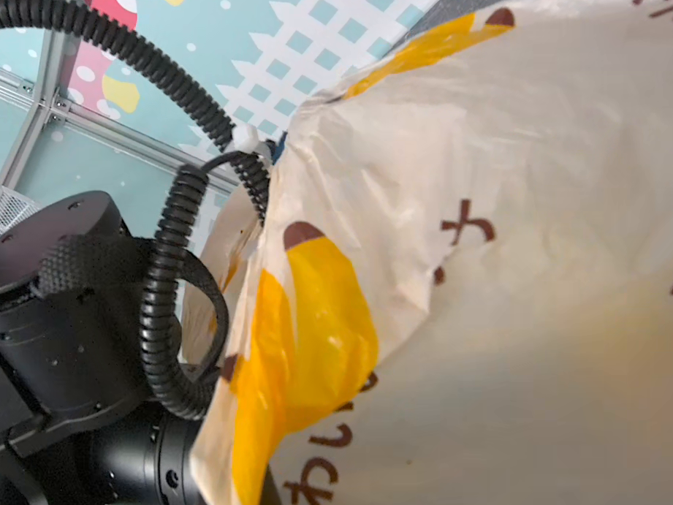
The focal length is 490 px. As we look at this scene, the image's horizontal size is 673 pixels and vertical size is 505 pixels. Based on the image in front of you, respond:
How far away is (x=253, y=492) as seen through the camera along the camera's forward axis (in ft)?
0.261

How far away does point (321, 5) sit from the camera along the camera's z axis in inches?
25.36

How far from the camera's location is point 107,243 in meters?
0.145

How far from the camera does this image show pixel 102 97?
2.599 ft

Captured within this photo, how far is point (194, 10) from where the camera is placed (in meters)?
0.649

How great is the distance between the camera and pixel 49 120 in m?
0.779

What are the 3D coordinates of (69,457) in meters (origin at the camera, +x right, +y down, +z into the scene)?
(-0.106, 0.076, 0.184)

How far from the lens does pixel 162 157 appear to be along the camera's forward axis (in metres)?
0.889

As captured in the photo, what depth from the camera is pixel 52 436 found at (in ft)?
0.513

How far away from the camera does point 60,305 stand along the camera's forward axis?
0.445 feet

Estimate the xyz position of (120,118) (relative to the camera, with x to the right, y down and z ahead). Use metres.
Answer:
(-0.400, -0.232, 0.835)

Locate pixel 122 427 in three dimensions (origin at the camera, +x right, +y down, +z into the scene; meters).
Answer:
(-0.082, 0.062, 0.180)
